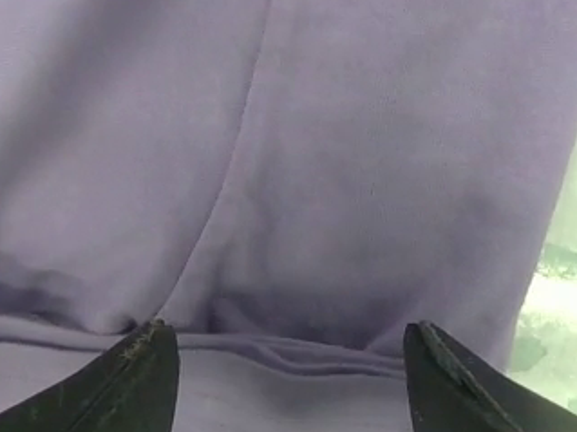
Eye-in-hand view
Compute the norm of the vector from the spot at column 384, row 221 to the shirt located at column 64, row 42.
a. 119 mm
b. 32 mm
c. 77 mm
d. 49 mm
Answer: c.
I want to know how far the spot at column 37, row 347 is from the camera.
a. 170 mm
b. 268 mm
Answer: a.
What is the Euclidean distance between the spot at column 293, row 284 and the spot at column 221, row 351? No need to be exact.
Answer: 23 mm
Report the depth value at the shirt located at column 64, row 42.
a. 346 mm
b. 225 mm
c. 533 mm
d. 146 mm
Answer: d.
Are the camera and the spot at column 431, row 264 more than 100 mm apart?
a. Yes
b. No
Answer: a.
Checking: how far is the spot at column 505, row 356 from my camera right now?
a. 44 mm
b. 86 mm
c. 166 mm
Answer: c.
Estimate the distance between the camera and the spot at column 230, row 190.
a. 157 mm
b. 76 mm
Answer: a.
